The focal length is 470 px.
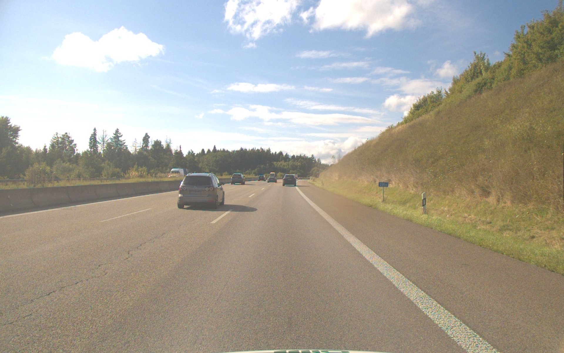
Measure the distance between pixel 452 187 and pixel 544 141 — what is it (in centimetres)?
484

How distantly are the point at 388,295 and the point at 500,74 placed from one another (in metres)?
48.5

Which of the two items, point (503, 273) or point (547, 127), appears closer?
point (503, 273)

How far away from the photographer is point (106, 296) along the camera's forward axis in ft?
19.6

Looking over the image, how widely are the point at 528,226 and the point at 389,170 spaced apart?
24617mm

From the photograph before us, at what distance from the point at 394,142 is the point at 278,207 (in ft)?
141

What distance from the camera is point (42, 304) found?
5.71 metres

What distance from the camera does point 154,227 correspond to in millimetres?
13700

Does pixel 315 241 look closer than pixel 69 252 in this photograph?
No

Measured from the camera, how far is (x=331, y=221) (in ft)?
52.4

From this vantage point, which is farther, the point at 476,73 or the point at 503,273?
the point at 476,73

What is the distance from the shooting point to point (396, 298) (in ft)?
19.6

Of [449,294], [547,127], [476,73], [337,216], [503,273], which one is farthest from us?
[476,73]

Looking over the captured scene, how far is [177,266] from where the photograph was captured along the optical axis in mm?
7925

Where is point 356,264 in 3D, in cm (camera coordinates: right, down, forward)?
(121, 150, 824)

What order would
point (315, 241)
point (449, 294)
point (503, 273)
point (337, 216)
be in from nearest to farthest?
point (449, 294) < point (503, 273) < point (315, 241) < point (337, 216)

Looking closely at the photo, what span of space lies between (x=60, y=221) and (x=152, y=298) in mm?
10716

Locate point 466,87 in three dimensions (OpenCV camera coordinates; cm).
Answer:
(2163, -982, 5692)

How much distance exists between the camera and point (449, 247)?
10270 mm

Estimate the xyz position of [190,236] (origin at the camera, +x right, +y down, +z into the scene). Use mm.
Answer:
(-2368, 1489, 11717)

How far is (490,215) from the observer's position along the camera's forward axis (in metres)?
17.5

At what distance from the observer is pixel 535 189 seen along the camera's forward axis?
1616 cm

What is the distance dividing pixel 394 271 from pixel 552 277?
7.88 ft
